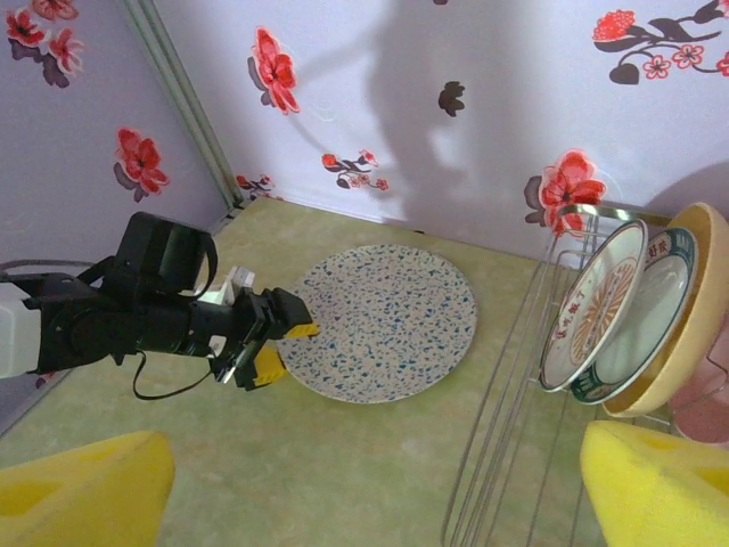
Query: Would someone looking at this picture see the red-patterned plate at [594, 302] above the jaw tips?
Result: Yes.
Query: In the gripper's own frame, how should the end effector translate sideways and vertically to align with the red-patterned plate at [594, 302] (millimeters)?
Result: Right: 229 mm / down: 143 mm.
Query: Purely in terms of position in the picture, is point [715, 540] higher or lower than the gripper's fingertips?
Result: Lower.
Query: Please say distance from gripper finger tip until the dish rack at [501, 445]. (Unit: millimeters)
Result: ~399 mm.
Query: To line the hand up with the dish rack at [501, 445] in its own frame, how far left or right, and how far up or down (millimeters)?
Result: Right: 133 mm / down: 269 mm.
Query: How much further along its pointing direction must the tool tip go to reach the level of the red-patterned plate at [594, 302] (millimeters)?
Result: ~328 mm.
